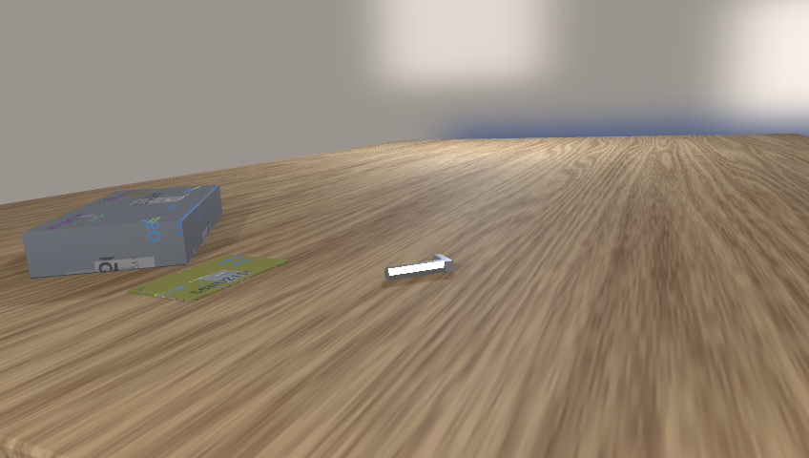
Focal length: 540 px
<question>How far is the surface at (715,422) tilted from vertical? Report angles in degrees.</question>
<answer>90</answer>
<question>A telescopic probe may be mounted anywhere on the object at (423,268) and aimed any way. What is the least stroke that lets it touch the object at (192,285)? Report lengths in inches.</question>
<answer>3</answer>
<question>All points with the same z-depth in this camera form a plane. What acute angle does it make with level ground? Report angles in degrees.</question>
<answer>78</answer>
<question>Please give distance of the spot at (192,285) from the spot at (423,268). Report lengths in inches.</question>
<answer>5</answer>
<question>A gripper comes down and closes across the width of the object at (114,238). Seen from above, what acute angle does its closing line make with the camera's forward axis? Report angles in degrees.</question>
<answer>79</answer>
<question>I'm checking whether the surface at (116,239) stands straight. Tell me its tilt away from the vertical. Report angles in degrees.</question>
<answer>0</answer>
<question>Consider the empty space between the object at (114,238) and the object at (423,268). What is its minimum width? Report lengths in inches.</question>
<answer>6</answer>
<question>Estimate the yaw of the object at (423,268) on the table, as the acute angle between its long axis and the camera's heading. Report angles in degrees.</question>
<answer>70</answer>
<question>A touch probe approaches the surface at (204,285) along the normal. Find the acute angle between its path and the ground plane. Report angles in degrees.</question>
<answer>90</answer>
